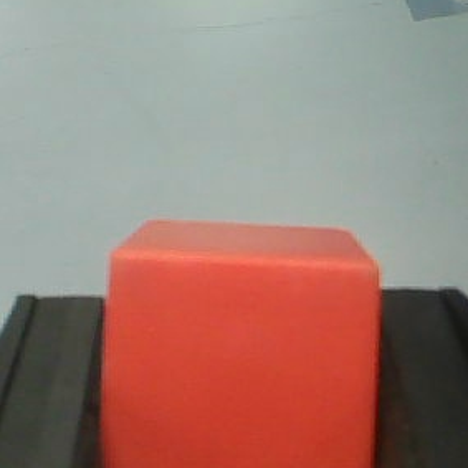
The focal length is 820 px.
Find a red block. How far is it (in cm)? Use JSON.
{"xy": [242, 328], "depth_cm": 10.8}
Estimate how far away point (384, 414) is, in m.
0.109
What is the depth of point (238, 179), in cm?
125.7
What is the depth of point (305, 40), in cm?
144.6
